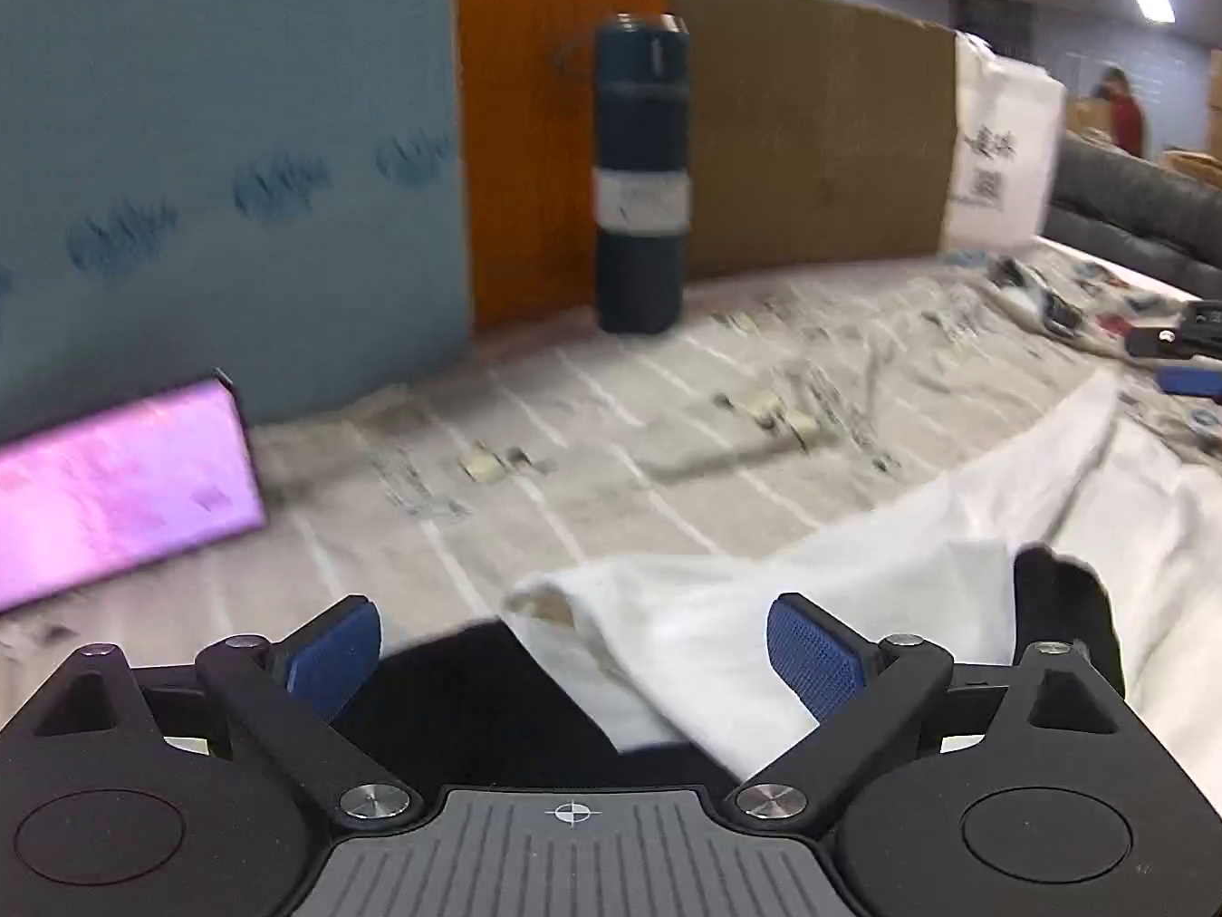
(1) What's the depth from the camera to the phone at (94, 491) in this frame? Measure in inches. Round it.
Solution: The distance between the lens and the phone at (94, 491) is 9 in.
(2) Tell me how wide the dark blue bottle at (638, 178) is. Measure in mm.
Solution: For the dark blue bottle at (638, 178), the width is 62 mm.
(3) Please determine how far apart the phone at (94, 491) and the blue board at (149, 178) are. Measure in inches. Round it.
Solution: The blue board at (149, 178) lies at a distance from the phone at (94, 491) of about 5 in.
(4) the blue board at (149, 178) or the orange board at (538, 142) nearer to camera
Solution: Looking at the blue board at (149, 178) and the orange board at (538, 142), the camera sits closer to the blue board.
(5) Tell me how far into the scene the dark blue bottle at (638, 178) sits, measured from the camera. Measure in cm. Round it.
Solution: The dark blue bottle at (638, 178) lies at roughly 42 cm from the camera.
